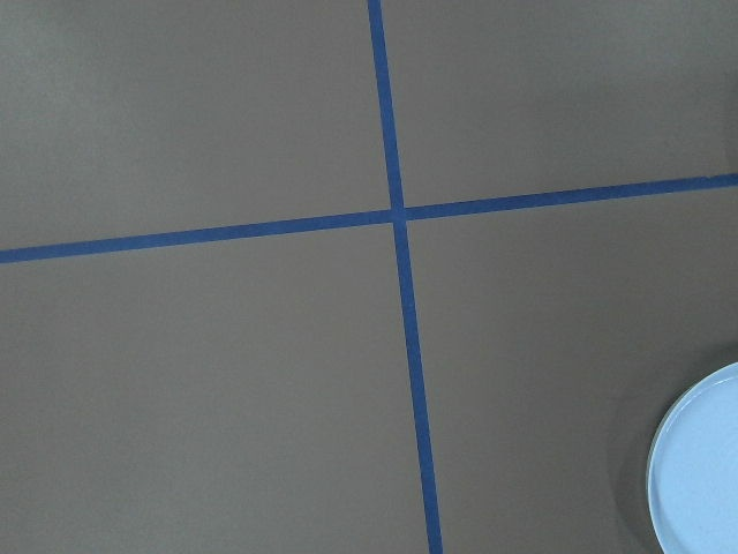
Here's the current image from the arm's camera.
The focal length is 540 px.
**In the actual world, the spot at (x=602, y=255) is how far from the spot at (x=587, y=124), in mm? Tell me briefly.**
I'd say 100 millimetres.

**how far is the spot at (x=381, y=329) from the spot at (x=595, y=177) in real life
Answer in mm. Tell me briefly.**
Around 197 millimetres.

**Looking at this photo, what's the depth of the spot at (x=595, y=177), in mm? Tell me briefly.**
It's about 401 millimetres away.

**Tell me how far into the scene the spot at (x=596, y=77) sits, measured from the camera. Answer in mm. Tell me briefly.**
404 millimetres, roughly.

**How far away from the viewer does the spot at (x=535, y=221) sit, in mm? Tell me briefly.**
Maybe 400 millimetres.

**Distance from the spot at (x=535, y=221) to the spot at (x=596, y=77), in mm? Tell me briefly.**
Close to 119 millimetres.

